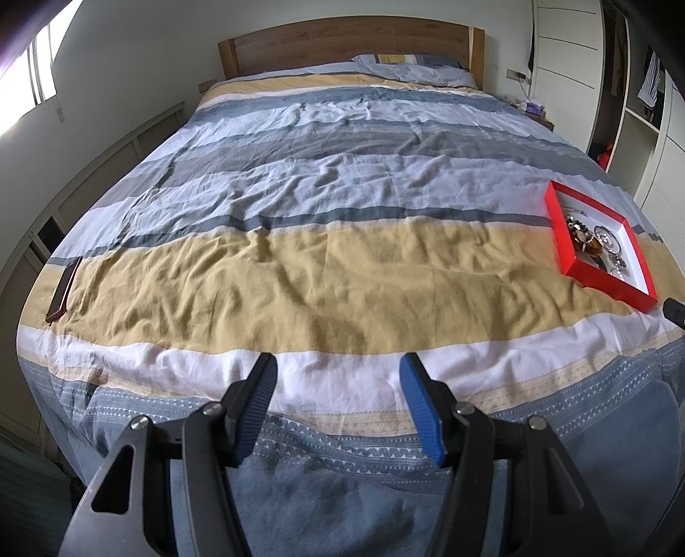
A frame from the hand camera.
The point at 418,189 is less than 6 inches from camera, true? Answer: no
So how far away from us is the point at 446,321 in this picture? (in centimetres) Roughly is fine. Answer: roughly 22 centimetres
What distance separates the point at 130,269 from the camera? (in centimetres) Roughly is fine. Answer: roughly 30 centimetres
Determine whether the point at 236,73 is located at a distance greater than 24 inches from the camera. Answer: yes
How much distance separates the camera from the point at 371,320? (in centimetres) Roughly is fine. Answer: roughly 23 centimetres
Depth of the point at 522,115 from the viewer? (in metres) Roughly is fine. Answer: roughly 0.75 metres
